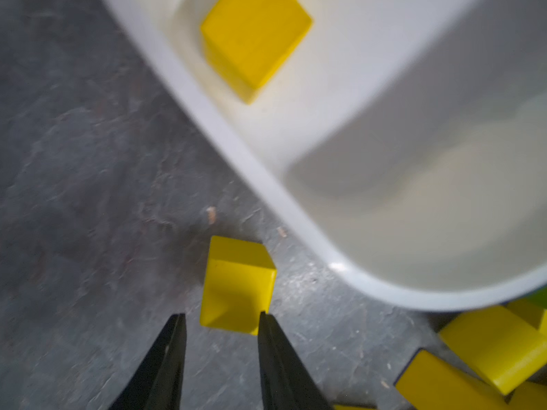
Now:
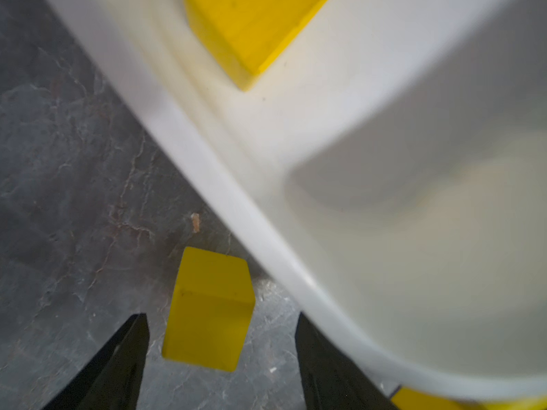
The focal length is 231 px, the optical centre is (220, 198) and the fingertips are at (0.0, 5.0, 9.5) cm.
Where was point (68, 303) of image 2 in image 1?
[102, 292]
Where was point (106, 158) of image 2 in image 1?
[137, 164]
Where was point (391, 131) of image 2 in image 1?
[372, 129]
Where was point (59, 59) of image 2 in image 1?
[103, 88]
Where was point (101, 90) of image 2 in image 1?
[135, 109]
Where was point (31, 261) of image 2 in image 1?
[72, 254]
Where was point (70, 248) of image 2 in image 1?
[105, 242]
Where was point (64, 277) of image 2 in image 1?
[99, 268]
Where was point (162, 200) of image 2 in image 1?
[183, 197]
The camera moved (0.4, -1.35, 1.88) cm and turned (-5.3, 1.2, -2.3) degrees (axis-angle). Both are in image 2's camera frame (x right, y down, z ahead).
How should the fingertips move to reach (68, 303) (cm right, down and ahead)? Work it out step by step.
Same point in image 1: (102, 292)
Lens distortion: small
With the camera's turn undone = (102, 292) rotated by (5.3, -1.2, 2.3) degrees = (96, 264)
Shift in y = 264 - 303 = -39 px
Pixels from centre = 264 - 198 = 66 px
Depth = (focal length * move down - pixels from centre * move ahead) / shift = (231 * (-1.35) - 66 * 1.88) / (-39) = (-311.85 - 124.08) / (-39) = -435.93 / (-39) = 11.2 cm
Right of the camera ~ -7.4 cm
Down from the camera ~ 4.8 cm
Offset = (right, down, depth) - fingertips = (-7.4, 4.8, 11.2) - (0.0, 5.0, 9.5) = (-7.4, -0.2, 1.7) cm
Between the fingers? no
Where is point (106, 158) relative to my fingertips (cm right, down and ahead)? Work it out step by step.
Same point in image 1: (137, 164)
Lens distortion: small
With the camera's turn undone = (137, 164) rotated by (5.3, -1.2, 2.3) degrees = (132, 138)
Shift in x = 132 - 106 = 26 px
Pixels from centre = 132 - 220 = -88 px
Depth = (focal length * move right - pixels from centre * move ahead) / shift = (231 * 0.4 - (-88) * 1.88) / 26 = (92.4 - (-165.44)) / 26 = 257.84 / 26 = 9.9 cm
Right of the camera = (x - centre x) * depth / focal length = (106 - 220) * 9.9 / 231 = -4.9 cm
Down from the camera = (y - centre y) * depth / focal length = (158 - 198) * 9.9 / 231 = -1.7 cm
Offset = (right, down, depth) - fingertips = (-4.9, -1.7, 9.9) - (0.0, 5.0, 9.5) = (-4.9, -6.7, 0.4) cm
Between the fingers? no
